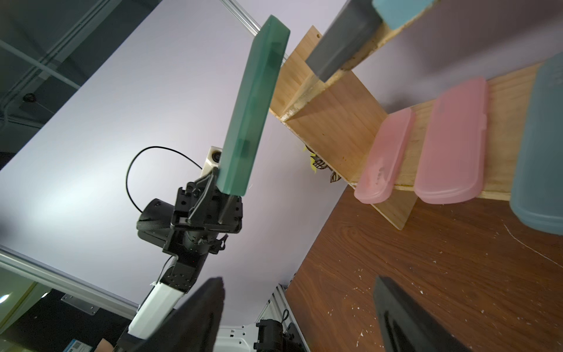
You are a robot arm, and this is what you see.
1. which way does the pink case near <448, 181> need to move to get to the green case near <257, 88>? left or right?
left
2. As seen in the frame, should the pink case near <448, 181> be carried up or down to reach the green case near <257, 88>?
up
